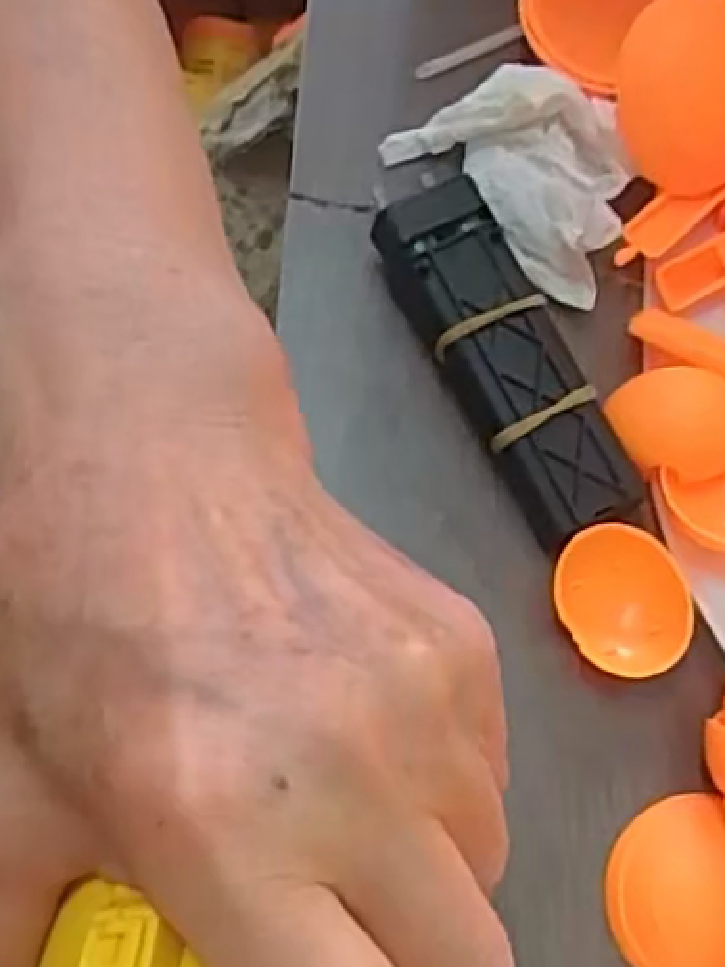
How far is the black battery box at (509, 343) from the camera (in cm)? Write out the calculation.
Endpoints: (407, 195), (603, 524)
Actual size ≈ 11.0 cm
Size in pixels = √((603 - 407)² + (524 - 195)²) = 383 px
Focal length ≈ 1110 px
Distance from the camera = focal length × actual size / size in pixels = 1110 × 11.0 / 383 = 31.9 cm
